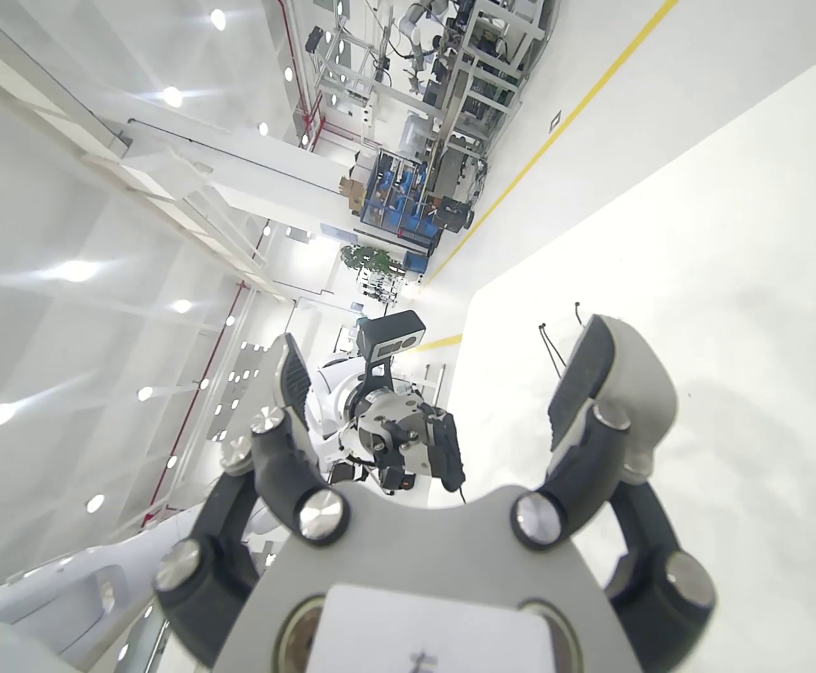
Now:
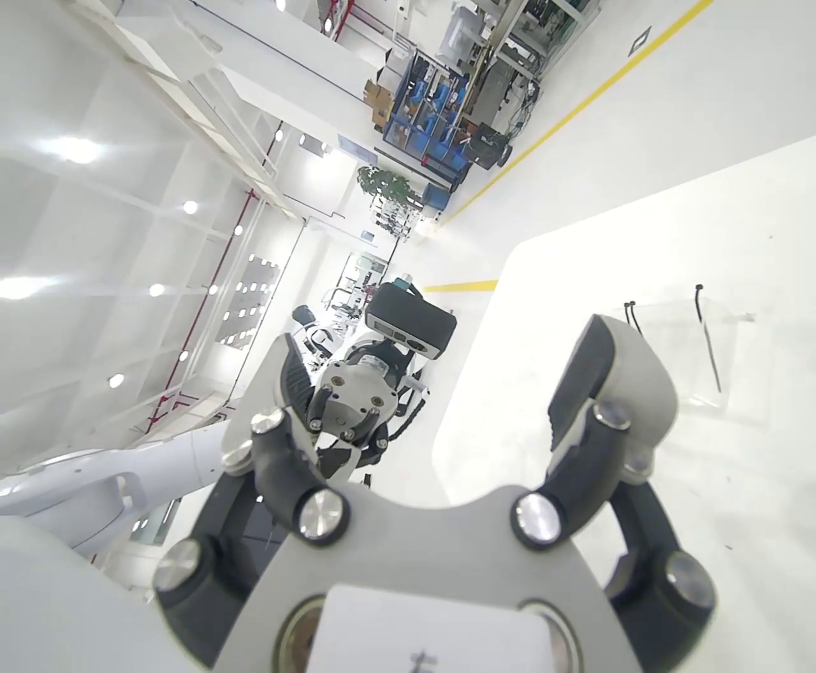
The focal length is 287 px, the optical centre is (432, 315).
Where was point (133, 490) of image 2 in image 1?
[116, 585]
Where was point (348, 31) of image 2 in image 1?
[322, 142]
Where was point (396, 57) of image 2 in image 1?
[364, 156]
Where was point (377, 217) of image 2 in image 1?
[364, 287]
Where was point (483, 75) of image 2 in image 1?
[438, 161]
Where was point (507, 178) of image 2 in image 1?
[474, 237]
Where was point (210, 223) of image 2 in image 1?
[202, 318]
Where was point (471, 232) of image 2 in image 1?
[451, 289]
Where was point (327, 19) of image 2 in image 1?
[304, 135]
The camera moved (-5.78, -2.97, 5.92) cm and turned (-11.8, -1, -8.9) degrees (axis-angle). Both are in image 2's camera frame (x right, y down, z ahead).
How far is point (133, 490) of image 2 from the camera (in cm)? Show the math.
Same point in image 1: (116, 585)
Lens distortion: too large to triangulate
Depth by eye ~ 40.5 cm
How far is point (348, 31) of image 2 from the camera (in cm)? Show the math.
Same point in image 1: (322, 142)
Lens distortion: small
Corrected for the turn = (322, 142) rotated by (11.8, 1, 8.9) degrees = (347, 32)
Parallax in x = 347 - 348 = -1 px, too small to triangulate
Depth by eye ~ 523.6 cm
